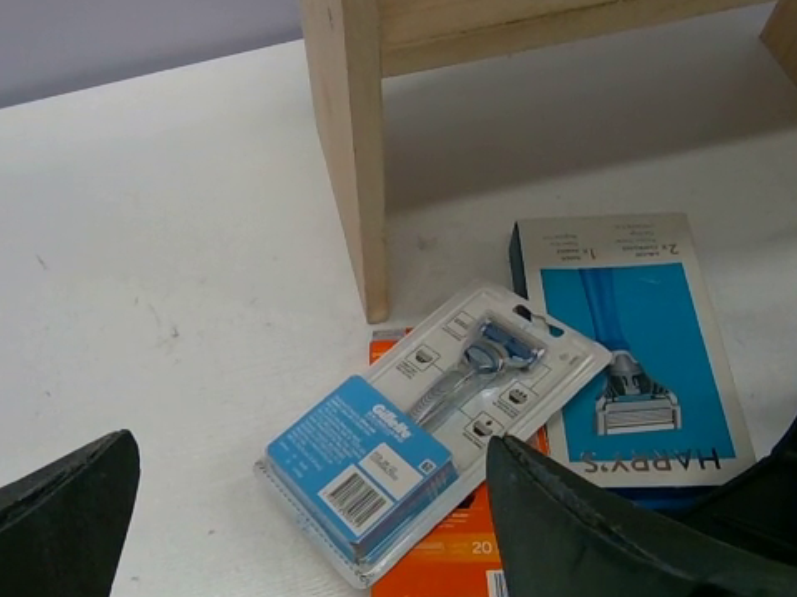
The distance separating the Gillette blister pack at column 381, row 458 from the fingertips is 20 centimeters.
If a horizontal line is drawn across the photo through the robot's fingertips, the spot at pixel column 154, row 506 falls below it.
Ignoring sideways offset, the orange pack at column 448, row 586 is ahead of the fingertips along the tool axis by 4 centimeters.
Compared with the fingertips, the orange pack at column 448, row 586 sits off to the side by 6 centimeters right.
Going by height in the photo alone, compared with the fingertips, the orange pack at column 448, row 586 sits lower.
